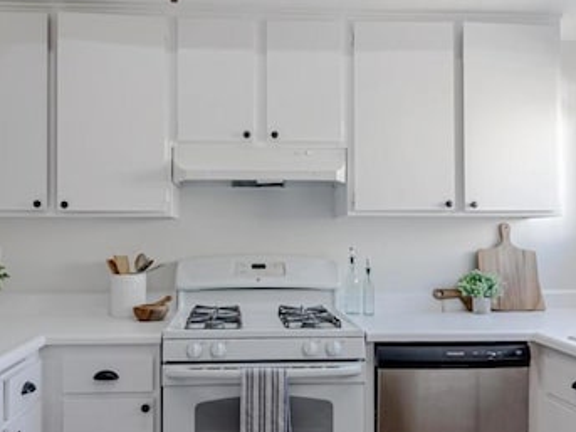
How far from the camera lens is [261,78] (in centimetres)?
284

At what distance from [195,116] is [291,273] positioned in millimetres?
832

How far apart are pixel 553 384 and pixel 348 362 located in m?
0.77

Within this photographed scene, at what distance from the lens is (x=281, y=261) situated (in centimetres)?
301

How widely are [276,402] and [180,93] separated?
1.38 metres

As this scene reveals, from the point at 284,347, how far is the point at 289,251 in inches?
30.1

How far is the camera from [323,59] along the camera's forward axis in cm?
283

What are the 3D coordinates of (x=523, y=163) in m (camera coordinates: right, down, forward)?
(1.08, -0.24, 2.83)

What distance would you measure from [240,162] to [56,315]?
1106 millimetres

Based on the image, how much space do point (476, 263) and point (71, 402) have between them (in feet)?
6.28

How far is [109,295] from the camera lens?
3.00m

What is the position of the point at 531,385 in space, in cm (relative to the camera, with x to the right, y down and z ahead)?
(96, 67, 240)

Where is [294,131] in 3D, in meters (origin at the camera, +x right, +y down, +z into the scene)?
(0.04, -0.37, 2.81)

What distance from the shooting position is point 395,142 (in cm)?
282

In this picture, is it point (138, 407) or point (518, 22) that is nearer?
point (138, 407)

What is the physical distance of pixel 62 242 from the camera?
3.07 m

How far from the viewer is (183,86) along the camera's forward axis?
9.26 ft

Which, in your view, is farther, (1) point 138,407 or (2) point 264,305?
(2) point 264,305

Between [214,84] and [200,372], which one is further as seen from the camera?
[214,84]

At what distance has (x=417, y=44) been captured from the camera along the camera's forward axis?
2.83 metres

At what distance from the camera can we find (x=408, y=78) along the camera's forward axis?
2.83 metres
